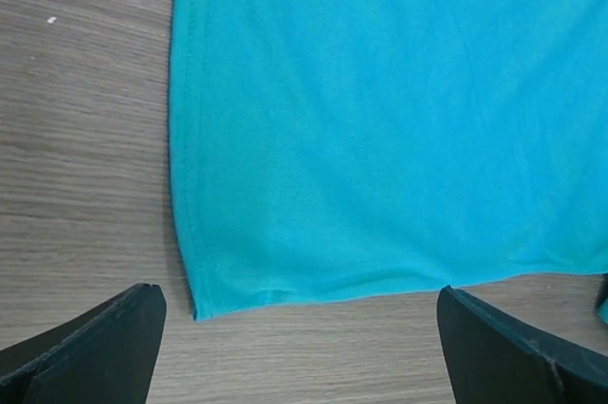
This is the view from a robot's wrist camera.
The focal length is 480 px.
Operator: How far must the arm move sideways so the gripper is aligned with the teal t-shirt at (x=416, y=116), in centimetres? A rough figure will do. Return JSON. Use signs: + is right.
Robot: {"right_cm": 7}
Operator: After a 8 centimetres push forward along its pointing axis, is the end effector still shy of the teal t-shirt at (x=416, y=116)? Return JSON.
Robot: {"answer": true}
